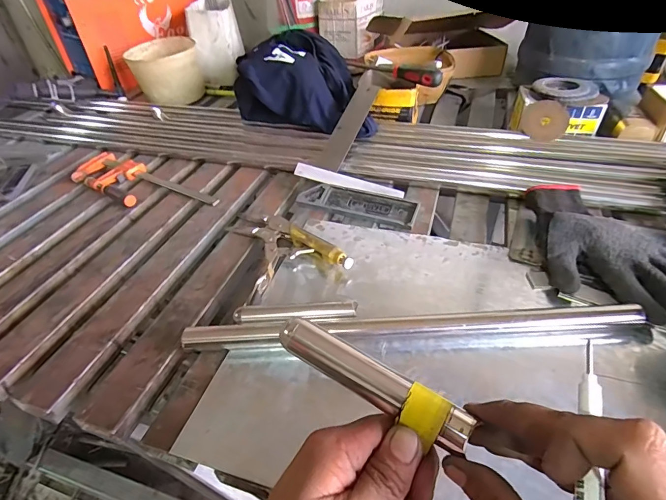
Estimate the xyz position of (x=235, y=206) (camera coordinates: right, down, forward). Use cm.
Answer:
(-15.5, -6.9, 62.6)

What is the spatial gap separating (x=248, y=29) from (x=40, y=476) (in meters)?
1.472

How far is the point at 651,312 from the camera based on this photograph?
39.4 cm

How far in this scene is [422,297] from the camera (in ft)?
1.483

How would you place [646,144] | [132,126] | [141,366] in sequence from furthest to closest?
1. [132,126]
2. [646,144]
3. [141,366]

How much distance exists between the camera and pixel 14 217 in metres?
0.624

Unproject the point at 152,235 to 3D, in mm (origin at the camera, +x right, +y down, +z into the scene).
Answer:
(-263, -20, 573)

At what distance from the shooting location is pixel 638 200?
1.800 feet

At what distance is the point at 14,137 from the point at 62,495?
0.974 m

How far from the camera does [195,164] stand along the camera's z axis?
0.730 metres

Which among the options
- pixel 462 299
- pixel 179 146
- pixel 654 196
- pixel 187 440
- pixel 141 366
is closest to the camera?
pixel 187 440

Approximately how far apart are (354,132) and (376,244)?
0.767ft

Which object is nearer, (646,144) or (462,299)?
(462,299)

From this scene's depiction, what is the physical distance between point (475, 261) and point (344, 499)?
0.356 meters

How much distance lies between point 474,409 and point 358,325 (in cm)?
17.9

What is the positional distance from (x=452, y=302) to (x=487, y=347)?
63 mm

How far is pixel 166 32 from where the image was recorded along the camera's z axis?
3.495 feet

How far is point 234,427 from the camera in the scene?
0.350 metres

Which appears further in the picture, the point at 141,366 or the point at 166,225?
the point at 166,225

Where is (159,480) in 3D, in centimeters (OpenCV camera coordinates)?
(-49.8, 66.2, 112.9)

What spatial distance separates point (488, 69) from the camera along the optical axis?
3.144 ft

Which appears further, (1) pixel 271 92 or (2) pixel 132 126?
(2) pixel 132 126

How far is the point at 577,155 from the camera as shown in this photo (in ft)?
2.087
